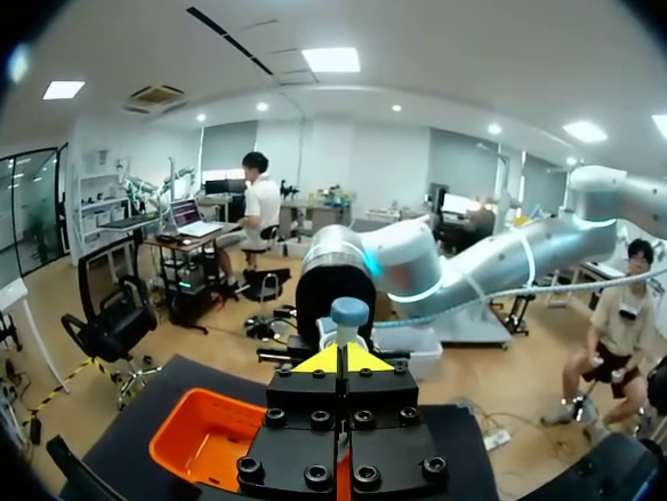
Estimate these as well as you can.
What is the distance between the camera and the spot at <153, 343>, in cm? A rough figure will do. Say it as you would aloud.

One hundred forty centimetres

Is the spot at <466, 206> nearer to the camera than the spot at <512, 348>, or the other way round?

The spot at <512, 348>

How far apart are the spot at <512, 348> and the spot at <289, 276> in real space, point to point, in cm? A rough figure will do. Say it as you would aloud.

Two hundred two centimetres

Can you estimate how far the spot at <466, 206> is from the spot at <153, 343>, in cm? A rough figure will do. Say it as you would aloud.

Five hundred thirty-six centimetres

